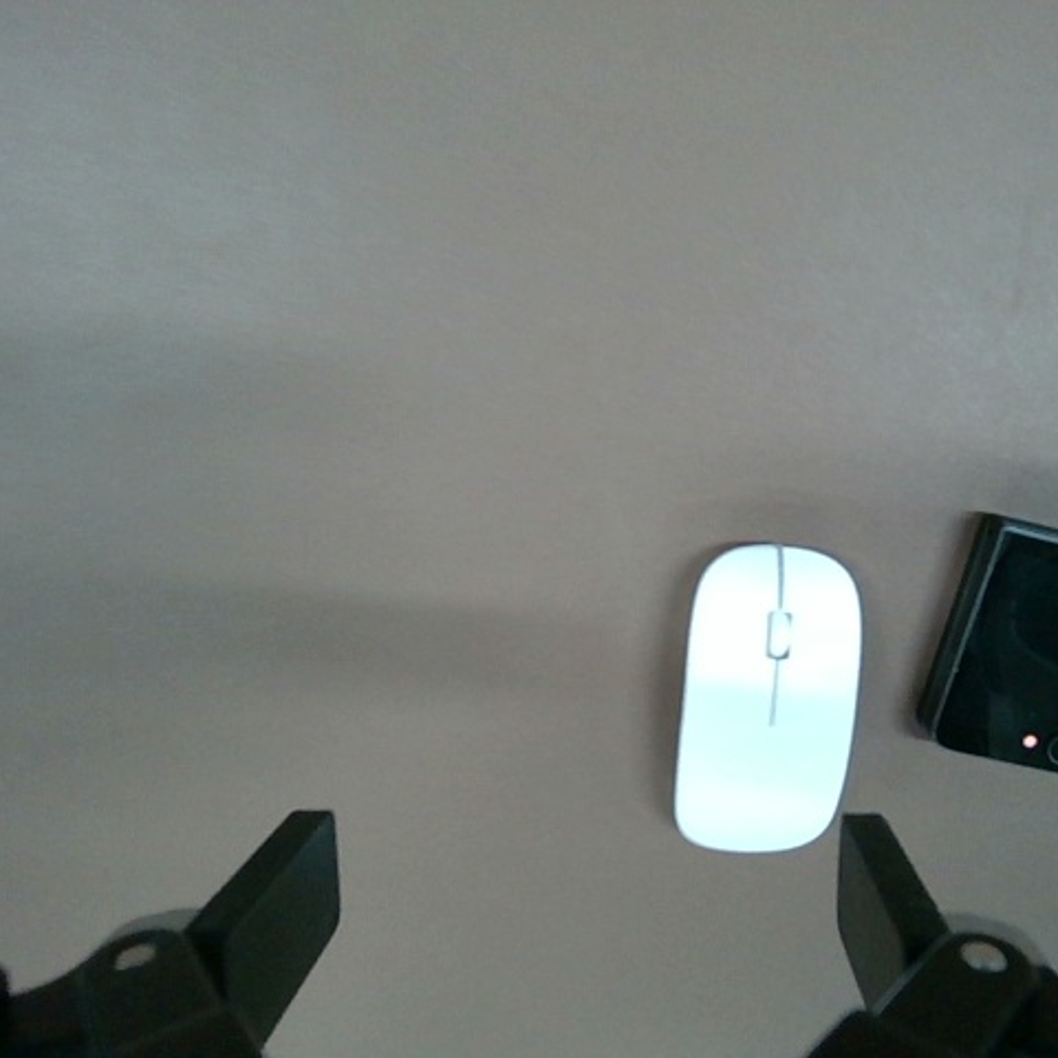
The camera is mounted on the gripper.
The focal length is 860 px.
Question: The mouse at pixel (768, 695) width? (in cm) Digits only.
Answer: 5.9

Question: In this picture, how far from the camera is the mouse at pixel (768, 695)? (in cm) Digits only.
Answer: 28.0

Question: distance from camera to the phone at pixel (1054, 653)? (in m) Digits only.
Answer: 0.296

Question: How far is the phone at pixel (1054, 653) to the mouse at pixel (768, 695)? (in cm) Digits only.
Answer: 10.4

